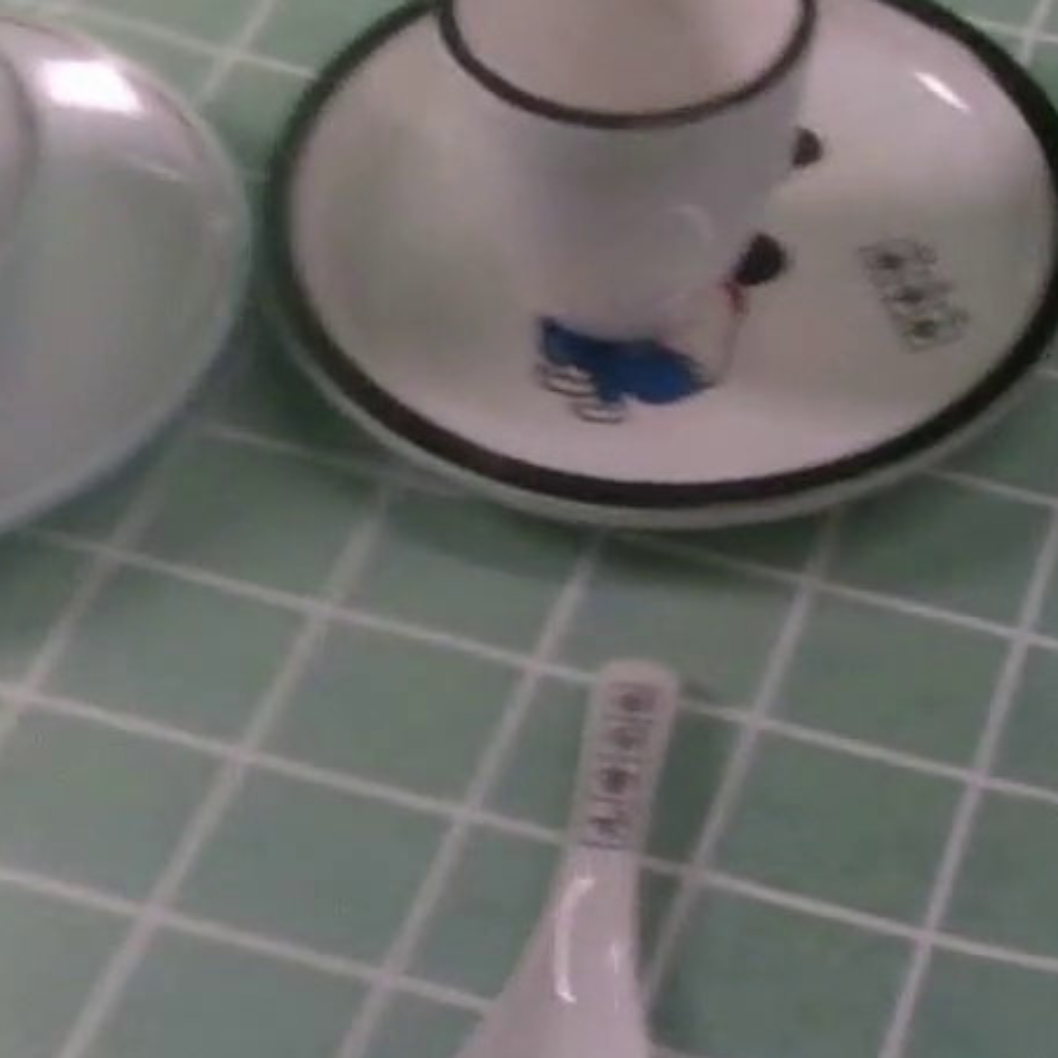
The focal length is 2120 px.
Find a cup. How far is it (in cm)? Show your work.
Position in the image: (629, 43)
Edges: (468, 140), (794, 140)
Span in pixels = 794 − 468 = 326 px
Actual span ≈ 6.7 cm
Distance from the camera = focal length × actual span / span in pixels = 2120 × 6.7 / 326 = 43.6 cm
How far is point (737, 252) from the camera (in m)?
0.47
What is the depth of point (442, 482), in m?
0.47
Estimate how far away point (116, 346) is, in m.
0.47
